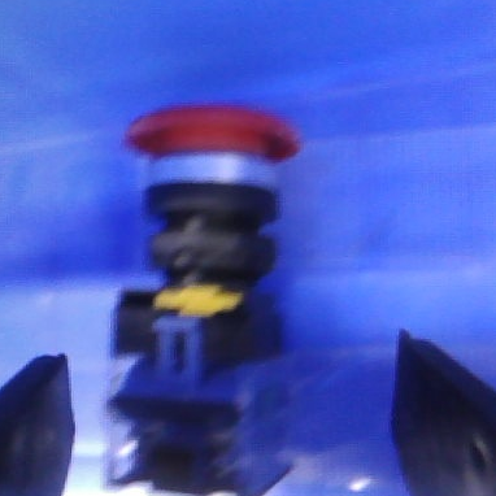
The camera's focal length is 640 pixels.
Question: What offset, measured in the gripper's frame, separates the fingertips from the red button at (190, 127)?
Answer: left: 0.4 in, then up: 1.7 in, then forward: 1.2 in

